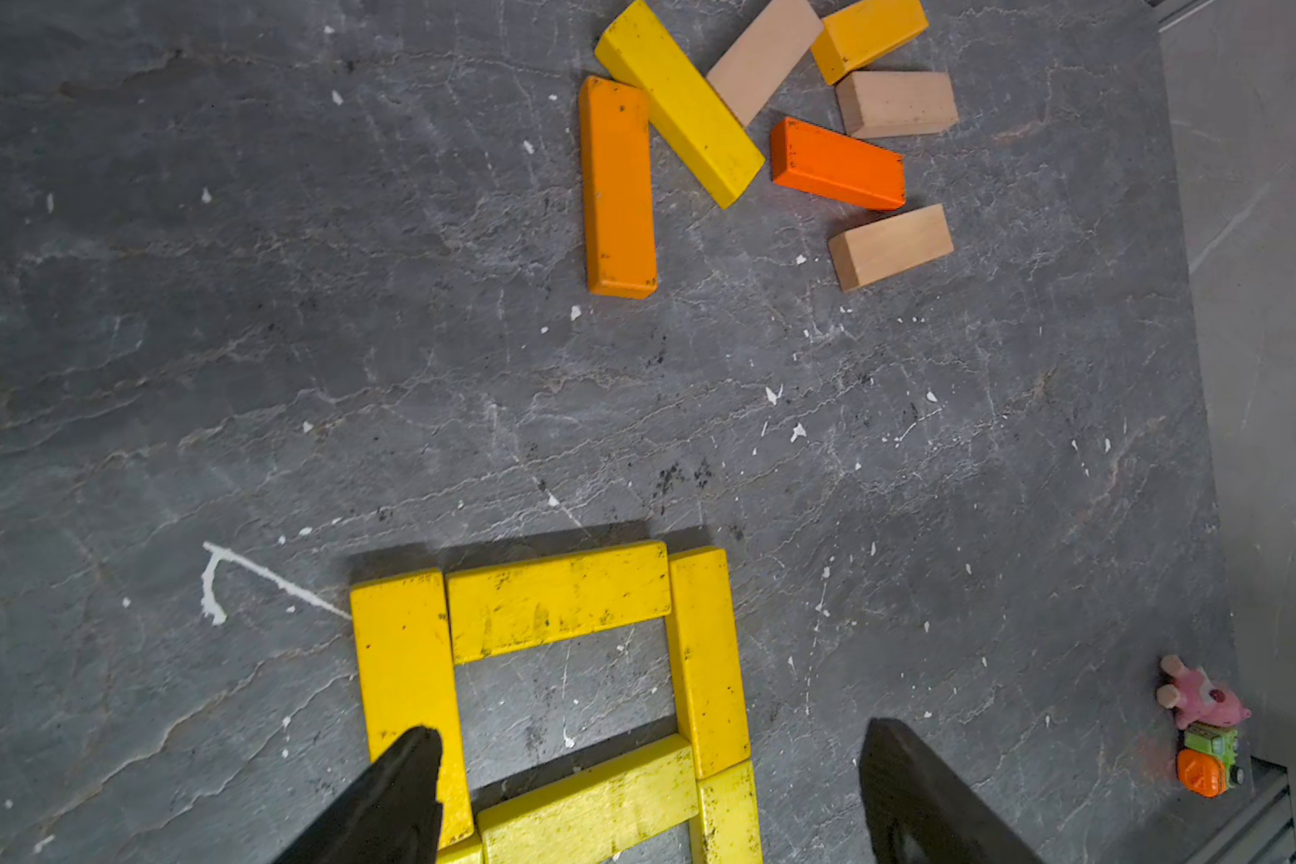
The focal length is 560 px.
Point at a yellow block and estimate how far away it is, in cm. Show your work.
Pixel: (637, 50)
Edge pixels: (655, 125), (706, 82)
Apparent size = sqrt((706 - 655)^2 + (125 - 82)^2) = 67 px
Real size: about 3.3 cm
Depth = focal length * real size / apparent size = 560 * 3.3 / 67 = 27.6 cm
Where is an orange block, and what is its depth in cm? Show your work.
Pixel: (825, 164)
Edge pixels: (830, 198), (847, 136)
Apparent size = sqrt((847 - 830)^2 + (198 - 136)^2) = 64 px
Real size: about 3.5 cm
Depth = focal length * real size / apparent size = 560 * 3.5 / 64 = 30.6 cm
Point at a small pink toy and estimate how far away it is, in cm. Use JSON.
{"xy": [1207, 704], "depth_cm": 43.0}
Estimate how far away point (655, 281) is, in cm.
25.0
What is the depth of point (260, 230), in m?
0.20
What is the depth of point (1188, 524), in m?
0.49
